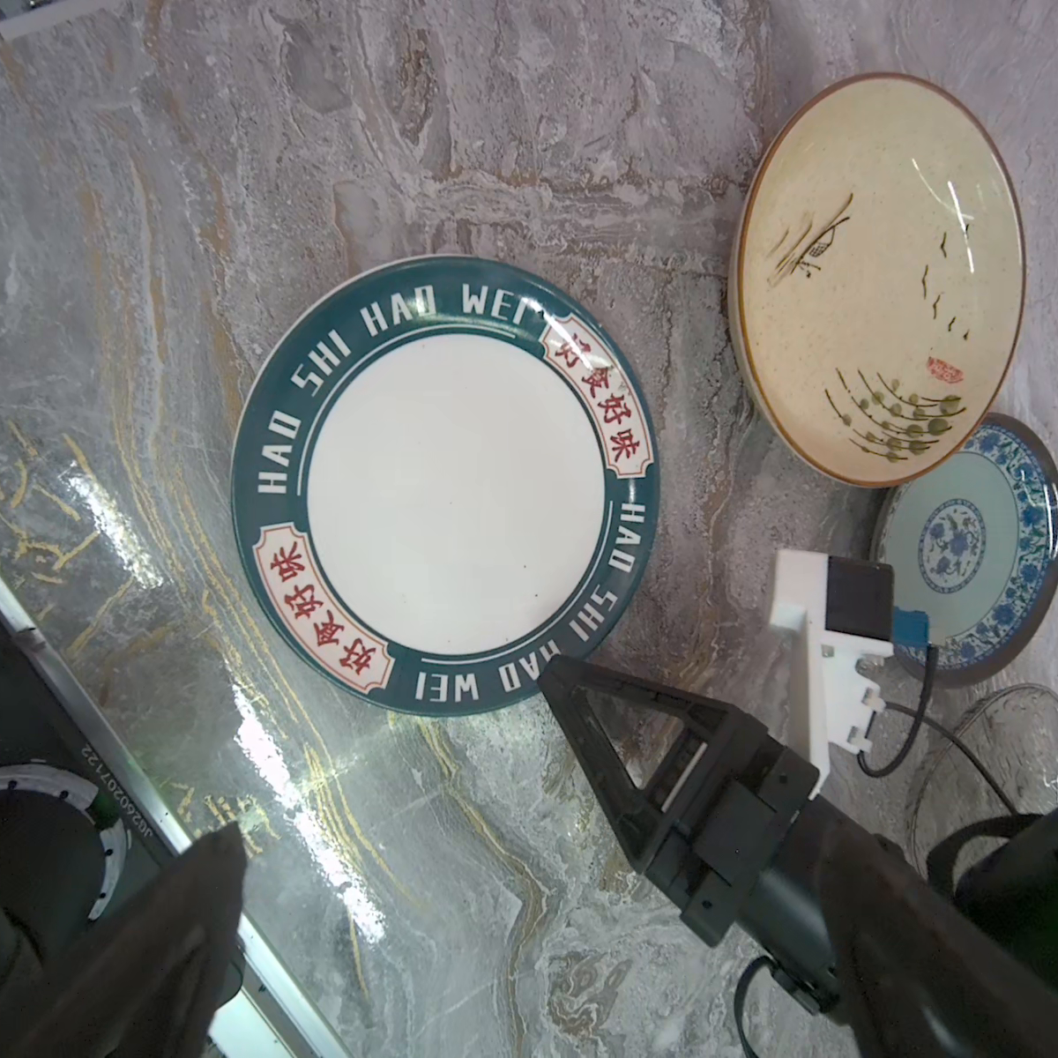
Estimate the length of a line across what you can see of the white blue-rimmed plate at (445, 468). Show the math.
Actual span ≈ 18.1 cm
Edge pixels: (265, 612), (621, 355)
Span in the image = √((621 - 265)² + (612 - 355)²) = 439 px
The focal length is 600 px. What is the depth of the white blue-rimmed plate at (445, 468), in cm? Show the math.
Distance from the camera = focal length × actual span / span in the image = 600 × 18.1 / 439 = 24.7 cm
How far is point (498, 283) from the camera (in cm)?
24.7
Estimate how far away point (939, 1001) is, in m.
0.068
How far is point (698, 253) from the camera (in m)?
0.289
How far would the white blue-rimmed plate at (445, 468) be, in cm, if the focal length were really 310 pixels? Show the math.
Distance from the camera = focal length × actual span / span in the image = 310 × 18.1 / 439 = 12.8 cm
